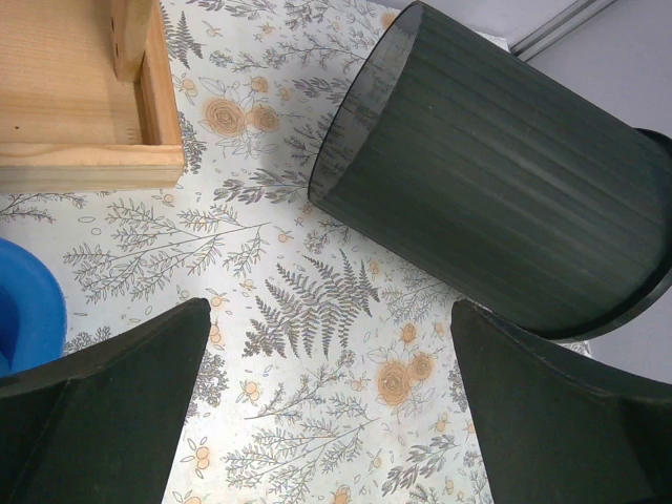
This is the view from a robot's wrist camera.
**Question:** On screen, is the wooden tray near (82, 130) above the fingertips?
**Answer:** Yes.

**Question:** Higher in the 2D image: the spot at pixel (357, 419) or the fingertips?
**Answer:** The fingertips are higher in the 2D image.

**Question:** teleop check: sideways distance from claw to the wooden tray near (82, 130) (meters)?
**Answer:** 0.198 m to the left, more or less.

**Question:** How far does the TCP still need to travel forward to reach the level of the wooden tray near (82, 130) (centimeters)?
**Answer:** Looks like 20.1 cm.

